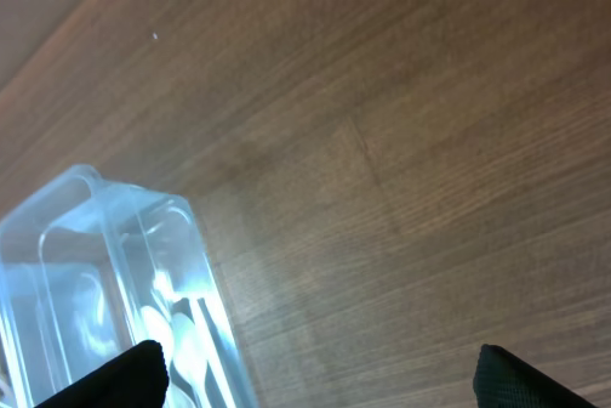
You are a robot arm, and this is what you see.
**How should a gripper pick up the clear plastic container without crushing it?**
Grip it gently by a rim or wall and keep it level so that nothing inside spills out.

**Check the distance from my fingertips to the point at pixel (119, 305). Answer in a sentence.**
The separation between the fingertips and the point at pixel (119, 305) measures 34.8 centimetres.

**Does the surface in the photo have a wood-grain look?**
Yes, the brown surface has a visible wood grain.

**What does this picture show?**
A clear plastic container with compartments, holding white spoon-like utensils, sits on a brown wood-grain surface, with two dark gripper fingers at the bottom edge.

